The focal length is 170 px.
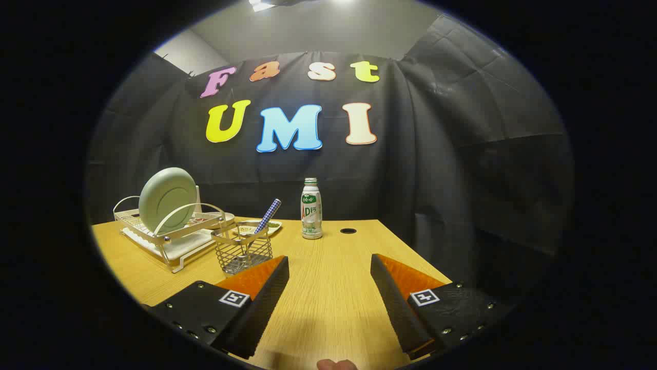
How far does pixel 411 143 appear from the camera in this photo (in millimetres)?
793

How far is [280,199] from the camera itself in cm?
80.6

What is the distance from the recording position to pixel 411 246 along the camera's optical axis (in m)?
0.751

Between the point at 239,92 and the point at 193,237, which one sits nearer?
the point at 193,237

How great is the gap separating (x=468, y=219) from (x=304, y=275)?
662 mm

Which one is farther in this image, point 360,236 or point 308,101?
point 308,101

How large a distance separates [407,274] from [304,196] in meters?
0.398

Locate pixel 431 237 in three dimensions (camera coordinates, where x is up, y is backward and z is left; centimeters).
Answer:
(-24.2, -66.1, -45.8)

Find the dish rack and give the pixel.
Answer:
(154, 233)

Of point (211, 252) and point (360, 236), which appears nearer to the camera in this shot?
point (211, 252)

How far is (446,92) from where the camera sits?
1.807 feet

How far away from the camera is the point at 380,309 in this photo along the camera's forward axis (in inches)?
6.16

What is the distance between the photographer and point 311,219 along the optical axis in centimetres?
46.9

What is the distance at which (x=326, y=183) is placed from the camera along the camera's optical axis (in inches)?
32.32

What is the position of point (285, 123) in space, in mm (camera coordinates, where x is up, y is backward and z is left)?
(415, -795, 249)

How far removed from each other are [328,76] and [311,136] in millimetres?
499

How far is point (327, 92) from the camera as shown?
810 millimetres

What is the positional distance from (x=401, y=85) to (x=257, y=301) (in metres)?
1.221
